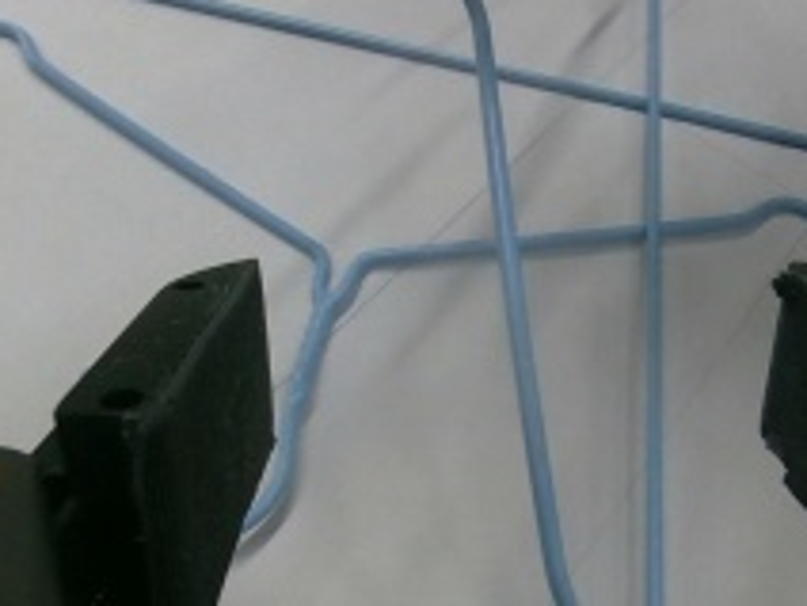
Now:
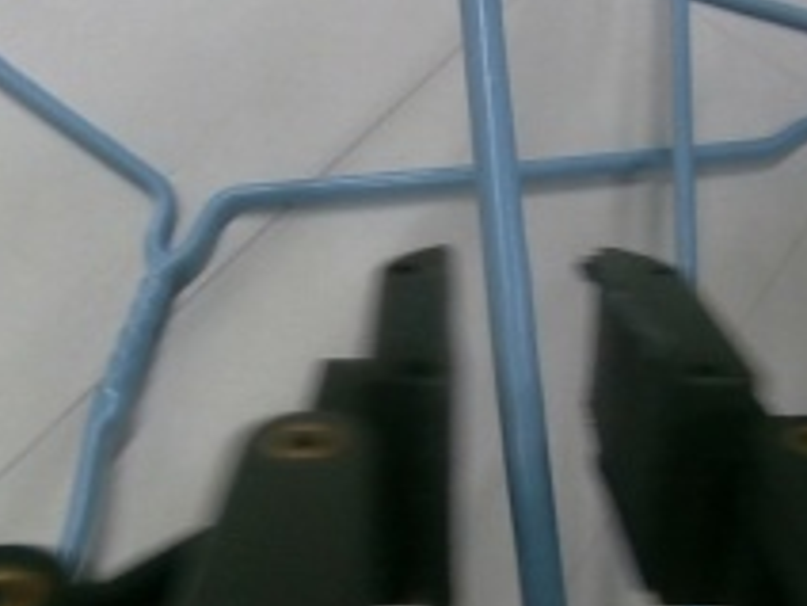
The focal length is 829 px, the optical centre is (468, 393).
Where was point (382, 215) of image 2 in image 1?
[469, 270]
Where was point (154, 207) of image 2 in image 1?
[315, 266]
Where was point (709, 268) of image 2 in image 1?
[705, 303]
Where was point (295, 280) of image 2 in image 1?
[414, 312]
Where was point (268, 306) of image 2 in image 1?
[397, 330]
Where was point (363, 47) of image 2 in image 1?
[450, 158]
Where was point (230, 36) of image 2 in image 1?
[358, 153]
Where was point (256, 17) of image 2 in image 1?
[375, 140]
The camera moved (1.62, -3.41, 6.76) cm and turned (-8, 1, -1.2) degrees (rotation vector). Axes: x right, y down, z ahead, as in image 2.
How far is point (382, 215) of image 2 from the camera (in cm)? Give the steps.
In image 1: (469, 270)
Lens distortion: small
Without the rotation = (469, 270) rotated by (8, -1, 1.2) degrees = (458, 148)
Disparity in x = 458 - 382 = 76 px
Pixels from centre = 458 - 468 = -10 px
Depth = (focal length * move right - pixels from centre * move ahead) / disparity = (829 * 1.62 - (-10) * 6.76) / 76 = (1342.98 - (-67.6)) / 76 = 1410.58 / 76 = 18.6 cm
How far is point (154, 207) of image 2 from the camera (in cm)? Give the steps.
In image 1: (315, 266)
Lens distortion: small
Without the rotation = (315, 266) rotated by (8, -1, 1.2) degrees = (299, 140)
Disparity in x = 299 - 154 = 145 px
Pixels from centre = 299 - 468 = -169 px
Depth = (focal length * move right - pixels from centre * move ahead) / disparity = (829 * 1.62 - (-169) * 6.76) / 145 = (1342.98 - (-1142.44)) / 145 = 2485.42 / 145 = 17.1 cm
